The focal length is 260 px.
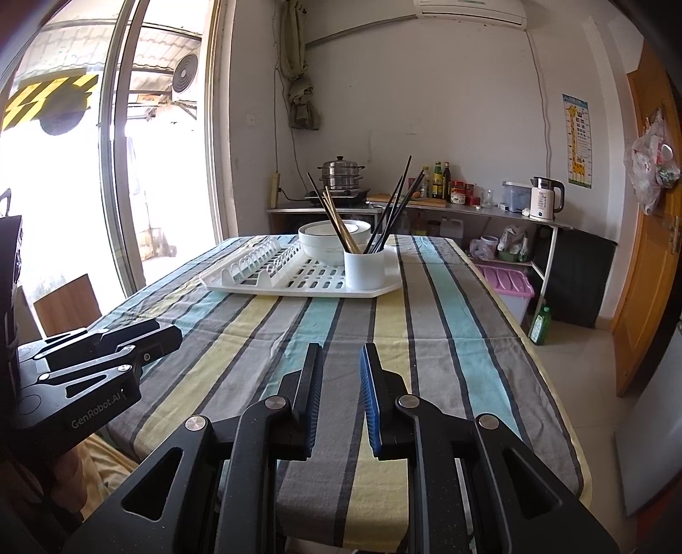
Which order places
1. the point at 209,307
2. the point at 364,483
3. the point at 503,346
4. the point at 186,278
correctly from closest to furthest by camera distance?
the point at 364,483, the point at 503,346, the point at 209,307, the point at 186,278

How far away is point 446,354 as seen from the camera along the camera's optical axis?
0.936 ft

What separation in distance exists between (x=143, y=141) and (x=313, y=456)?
3.348 meters

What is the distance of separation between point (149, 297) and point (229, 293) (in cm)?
20.1

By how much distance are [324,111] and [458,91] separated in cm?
99.6

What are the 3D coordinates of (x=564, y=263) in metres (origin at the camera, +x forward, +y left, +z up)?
(1.255, -1.494, 0.151)

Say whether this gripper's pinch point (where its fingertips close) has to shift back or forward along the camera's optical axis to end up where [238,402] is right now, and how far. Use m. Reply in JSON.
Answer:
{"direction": "forward", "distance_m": 0.099}

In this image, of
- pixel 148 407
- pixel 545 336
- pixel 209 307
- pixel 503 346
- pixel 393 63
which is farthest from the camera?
pixel 393 63

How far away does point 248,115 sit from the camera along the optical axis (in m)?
1.255

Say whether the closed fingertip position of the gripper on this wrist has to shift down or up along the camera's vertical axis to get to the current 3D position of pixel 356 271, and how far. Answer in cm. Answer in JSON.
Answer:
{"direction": "up", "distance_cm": 5.9}

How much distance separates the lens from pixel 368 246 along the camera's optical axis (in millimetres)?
454

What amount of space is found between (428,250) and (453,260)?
0.277 feet

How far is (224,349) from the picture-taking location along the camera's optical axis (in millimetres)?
307

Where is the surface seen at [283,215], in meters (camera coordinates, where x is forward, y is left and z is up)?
(1.728, 0.379, 0.482)

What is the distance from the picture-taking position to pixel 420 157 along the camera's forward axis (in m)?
1.585

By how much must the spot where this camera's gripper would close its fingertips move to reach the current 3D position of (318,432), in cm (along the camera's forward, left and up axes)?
(7.2, 1.9, -9.0)

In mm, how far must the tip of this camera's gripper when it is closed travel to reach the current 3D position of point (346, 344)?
192

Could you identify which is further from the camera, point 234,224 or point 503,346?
point 234,224

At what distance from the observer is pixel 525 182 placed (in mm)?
1344

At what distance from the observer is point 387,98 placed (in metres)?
1.487

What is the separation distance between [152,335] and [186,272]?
51.8 centimetres

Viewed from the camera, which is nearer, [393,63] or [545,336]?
[545,336]

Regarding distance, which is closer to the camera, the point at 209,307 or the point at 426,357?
the point at 426,357

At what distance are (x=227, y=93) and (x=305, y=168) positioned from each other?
0.904m

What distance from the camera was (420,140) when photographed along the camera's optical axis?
1536mm

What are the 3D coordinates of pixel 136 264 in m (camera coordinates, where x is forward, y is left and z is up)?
(0.920, 0.912, 0.097)

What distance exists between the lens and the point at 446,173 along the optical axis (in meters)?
1.520
